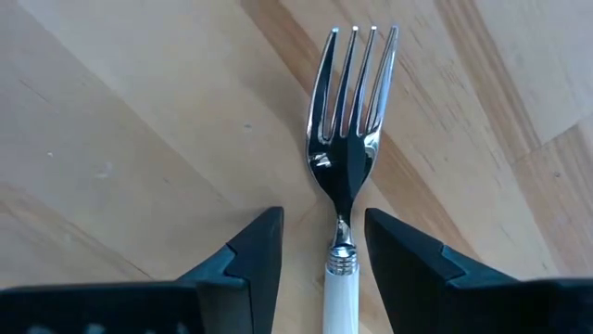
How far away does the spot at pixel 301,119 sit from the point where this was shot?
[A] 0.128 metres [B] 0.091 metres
[B]
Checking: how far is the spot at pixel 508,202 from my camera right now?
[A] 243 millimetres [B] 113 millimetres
[B]
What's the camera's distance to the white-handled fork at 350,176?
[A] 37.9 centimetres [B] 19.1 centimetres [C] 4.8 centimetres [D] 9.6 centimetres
[D]
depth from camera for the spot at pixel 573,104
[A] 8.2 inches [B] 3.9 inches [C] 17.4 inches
[B]
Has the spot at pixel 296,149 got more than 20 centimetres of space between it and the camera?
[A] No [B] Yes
[A]
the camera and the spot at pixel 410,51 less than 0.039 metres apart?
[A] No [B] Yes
[A]
